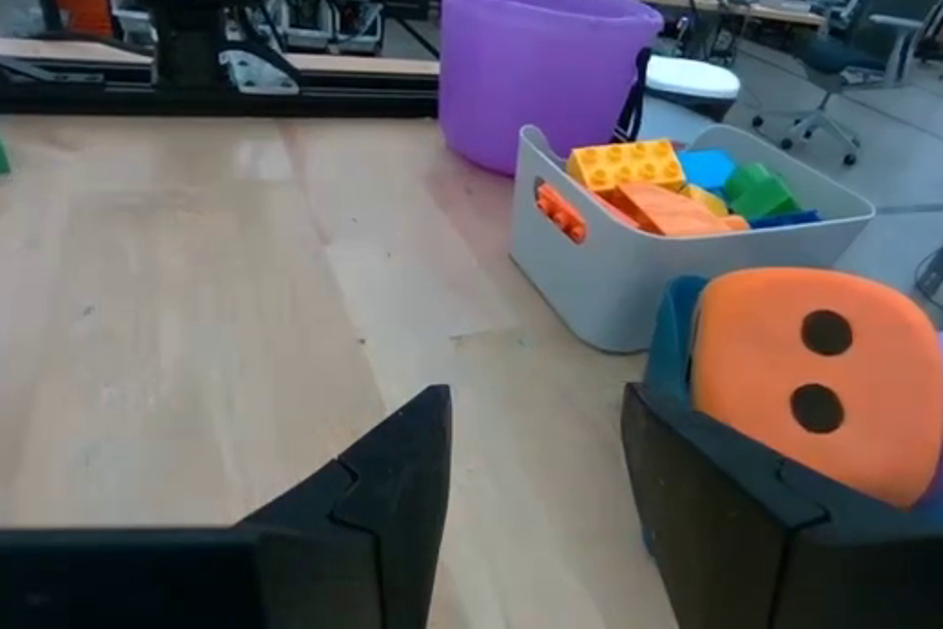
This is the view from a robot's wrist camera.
How should I move, left or right, to get my gripper in line with the yellow brick at (610, 165)? Answer in JSON.

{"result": "right"}

Estimate the vertical offset, in the gripper's own frame, from the end-effector axis to the yellow brick at (610, 165). Measure in cm. Answer in JSON. Positive means down.

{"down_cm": -1}

left or right of the gripper, the orange dotted die at (820, 377)? Answer in JSON.

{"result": "right"}

Quick check: fingertips to the yellow brick at (610, 165), along the approach axis, how far in cm? Answer in JSON.

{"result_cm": 26}

